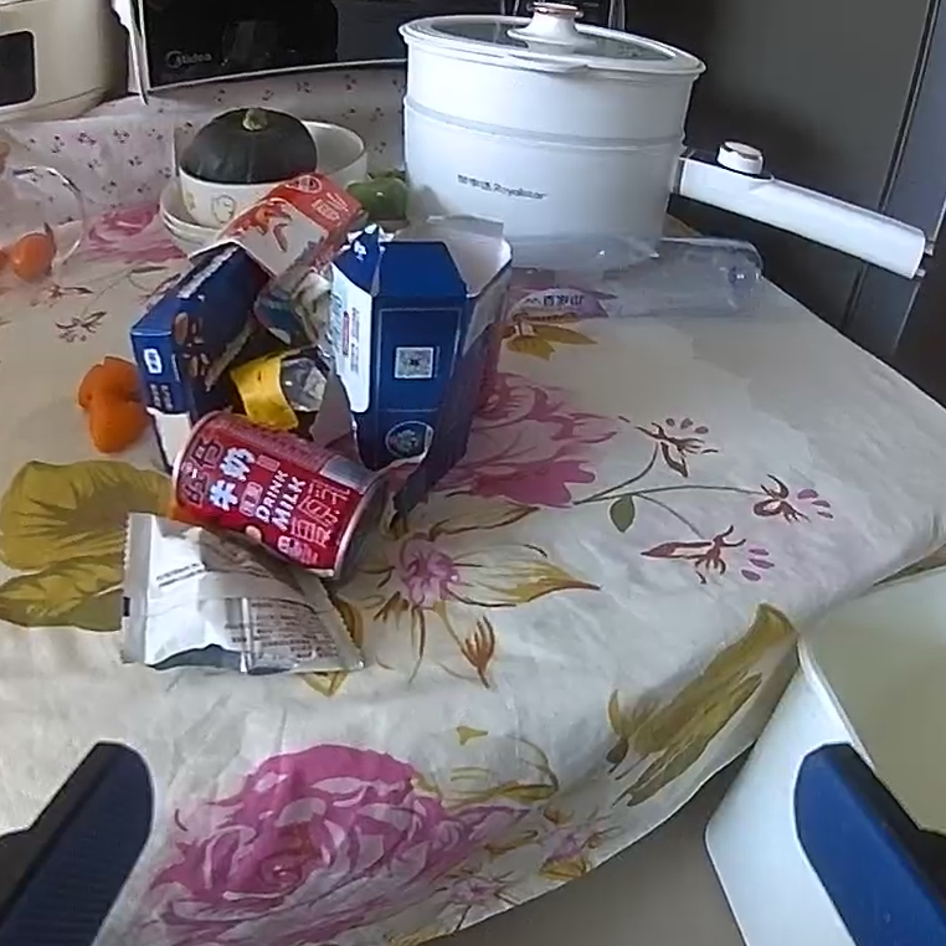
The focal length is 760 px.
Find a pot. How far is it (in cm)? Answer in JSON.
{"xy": [548, 128], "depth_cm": 45.9}
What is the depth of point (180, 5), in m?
0.494
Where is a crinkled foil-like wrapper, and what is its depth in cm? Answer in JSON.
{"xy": [230, 610], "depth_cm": 29.1}
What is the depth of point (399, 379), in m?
0.316
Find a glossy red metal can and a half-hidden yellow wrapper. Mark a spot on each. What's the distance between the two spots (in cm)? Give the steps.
Glossy red metal can: at (278, 494), depth ≈ 30.6 cm
Half-hidden yellow wrapper: at (265, 380), depth ≈ 35.0 cm
Offset across the image ≈ 6.0 cm
Depth offset = 35.0 − 30.6 = 4.4 cm
Total distance = √(offset across the image² + depth offset²) = √(6.0² + 4.4²) = 7.4 cm
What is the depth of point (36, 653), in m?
0.295
